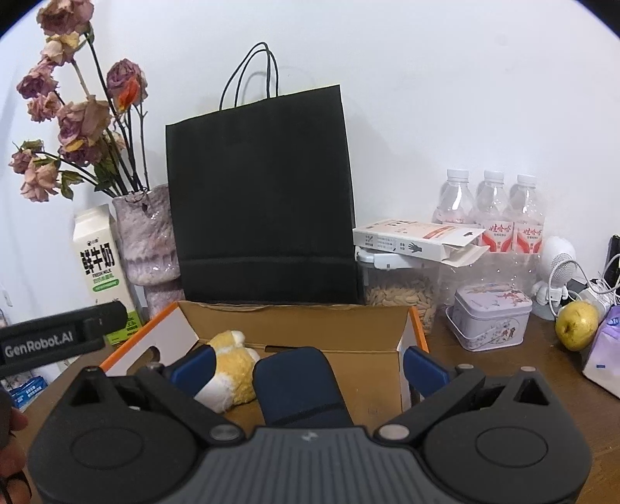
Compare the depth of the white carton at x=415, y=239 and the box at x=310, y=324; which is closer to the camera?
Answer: The white carton.
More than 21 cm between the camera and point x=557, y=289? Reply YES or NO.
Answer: YES.
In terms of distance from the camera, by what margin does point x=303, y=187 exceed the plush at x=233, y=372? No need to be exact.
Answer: 5 cm.
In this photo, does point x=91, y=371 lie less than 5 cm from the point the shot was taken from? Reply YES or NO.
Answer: NO.
